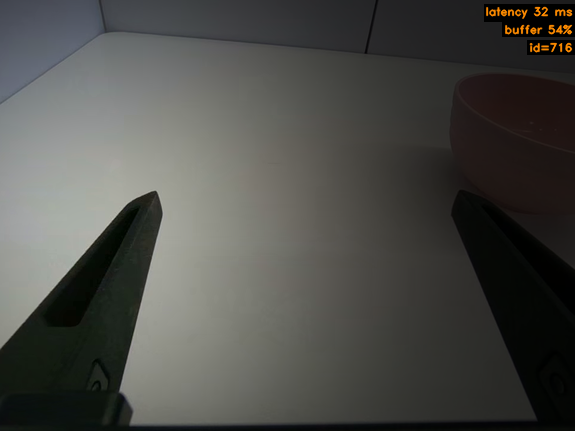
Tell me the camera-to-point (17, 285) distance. Around 21.9 cm.
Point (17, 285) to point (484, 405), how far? Around 26.0 cm.
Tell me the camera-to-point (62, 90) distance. Around 42.0 cm.
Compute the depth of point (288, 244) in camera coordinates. Around 26.3 cm.
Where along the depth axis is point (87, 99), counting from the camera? Around 40.7 cm.
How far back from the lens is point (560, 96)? Around 33.9 cm.
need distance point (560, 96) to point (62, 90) Around 49.3 cm.
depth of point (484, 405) Around 18.7 cm.
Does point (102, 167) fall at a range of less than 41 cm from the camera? Yes.
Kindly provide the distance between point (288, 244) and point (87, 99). Around 29.3 cm.
